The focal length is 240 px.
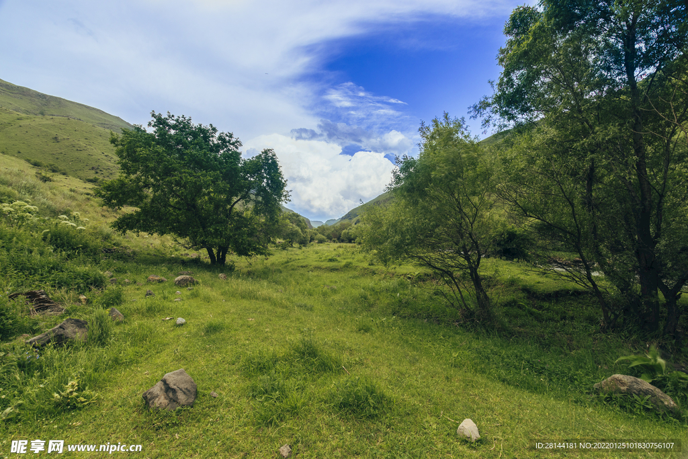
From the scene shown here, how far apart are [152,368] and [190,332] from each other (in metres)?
1.81

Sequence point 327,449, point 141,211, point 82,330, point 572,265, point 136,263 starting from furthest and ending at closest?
1. point 141,211
2. point 136,263
3. point 572,265
4. point 82,330
5. point 327,449

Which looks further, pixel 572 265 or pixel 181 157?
pixel 181 157

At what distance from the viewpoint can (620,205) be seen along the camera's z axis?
8703mm

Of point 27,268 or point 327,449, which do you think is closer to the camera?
point 327,449

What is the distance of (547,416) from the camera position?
15.8 ft

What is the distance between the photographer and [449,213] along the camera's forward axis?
9.78 metres

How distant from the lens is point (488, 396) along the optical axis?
5.45 meters

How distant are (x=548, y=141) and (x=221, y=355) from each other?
12140mm

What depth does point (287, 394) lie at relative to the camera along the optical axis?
479cm

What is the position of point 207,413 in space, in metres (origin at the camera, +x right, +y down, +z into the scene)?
(-2.42, 3.25, 4.32)

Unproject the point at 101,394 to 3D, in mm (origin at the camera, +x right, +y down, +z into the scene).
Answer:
(-4415, 3004, 4449)

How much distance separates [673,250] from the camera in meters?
7.45

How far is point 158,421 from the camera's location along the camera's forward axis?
4039 millimetres

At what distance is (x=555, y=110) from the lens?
28.4 ft

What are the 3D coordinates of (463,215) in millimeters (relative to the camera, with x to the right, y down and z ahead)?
(4766, -564, 9781)

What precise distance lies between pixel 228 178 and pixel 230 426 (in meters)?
18.0

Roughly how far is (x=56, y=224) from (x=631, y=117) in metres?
23.9

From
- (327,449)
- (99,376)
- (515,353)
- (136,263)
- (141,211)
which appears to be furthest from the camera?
(141,211)

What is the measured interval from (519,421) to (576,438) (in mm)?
792

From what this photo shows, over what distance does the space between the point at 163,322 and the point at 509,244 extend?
1232cm

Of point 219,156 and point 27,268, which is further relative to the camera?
point 219,156

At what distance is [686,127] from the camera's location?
7047 millimetres
